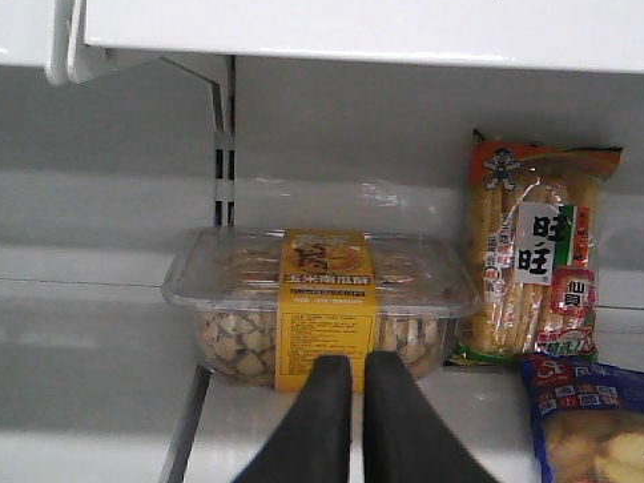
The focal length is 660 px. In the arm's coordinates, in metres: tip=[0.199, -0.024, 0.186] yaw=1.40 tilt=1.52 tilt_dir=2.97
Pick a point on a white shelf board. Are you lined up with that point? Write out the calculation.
White shelf board: at (151, 0)
Spot straight below the gripper: (354, 401)
Offset right in the picture ≈ -0.067 m
Offset up in the picture ≈ 0.125 m
Picture right, in the arm's axes = (cos(yaw), sin(yaw)) = (cos(1.40), sin(1.40)) = (0.170, 0.985)
Picture up, in the arm's axes = (-sin(yaw), cos(yaw)) = (-0.985, 0.170)
Move = offset right · picture right + offset up · picture up = -0.067 · (0.170, 0.985) + 0.125 · (-0.985, 0.170) = (-0.135, -0.045) m
Goal = tip + move = (0.199, -0.024) + (-0.135, -0.045) = (0.064, -0.069) m
Distance to move = √((-0.135)² + (-0.045)²) = 0.142 m
Lined up (within 0.02 m)? 0.142 ≥ 0.02, so no
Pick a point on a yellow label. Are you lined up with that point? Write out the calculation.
Yellow label: at (329, 298)
Spot straight below the gripper: (354, 401)
Offset right in the picture ≈ -0.005 m
Offset up in the picture ≈ 0.318 m
Picture right, in the arm's axes = (cos(yaw), sin(yaw)) = (cos(1.40), sin(1.40)) = (0.170, 0.985)
Picture up, in the arm's axes = (-sin(yaw), cos(yaw)) = (-0.985, 0.170)
Move = offset right · picture right + offset up · picture up = -0.005 · (0.170, 0.985) + 0.318 · (-0.985, 0.170) = (-0.314, 0.049) m
Goal = tip + move = (0.199, -0.024) + (-0.314, 0.049) = (-0.115, 0.025) m
Distance to move = √((-0.314)² + 0.049²) = 0.318 m
Lined up (within 0.02 m)? 0.318 ≥ 0.02, so no
